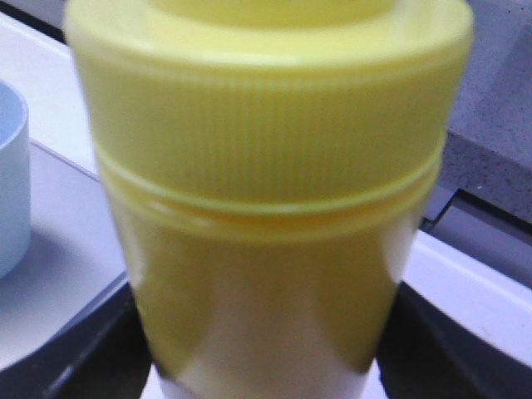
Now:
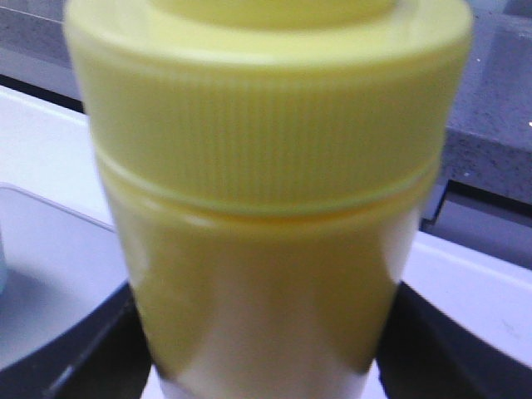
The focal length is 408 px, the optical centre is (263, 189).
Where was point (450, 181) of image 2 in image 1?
[460, 190]
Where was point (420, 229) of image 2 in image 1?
[421, 228]
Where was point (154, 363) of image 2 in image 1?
on the gripper
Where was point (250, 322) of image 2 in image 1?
moved
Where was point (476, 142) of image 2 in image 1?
[495, 159]
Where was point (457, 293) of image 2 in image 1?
[449, 299]
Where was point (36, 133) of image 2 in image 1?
[50, 78]
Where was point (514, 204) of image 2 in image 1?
[518, 220]
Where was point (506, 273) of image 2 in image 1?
[497, 284]
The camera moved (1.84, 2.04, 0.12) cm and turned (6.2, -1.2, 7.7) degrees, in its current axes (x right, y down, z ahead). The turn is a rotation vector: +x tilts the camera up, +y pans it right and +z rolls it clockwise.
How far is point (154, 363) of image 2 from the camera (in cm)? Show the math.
In image 1: it moves with the camera, so can't triangulate
Estimated depth: about 7.2 cm
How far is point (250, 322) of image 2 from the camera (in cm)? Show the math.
In image 1: it moved, so can't triangulate
Estimated depth: about 6.3 cm
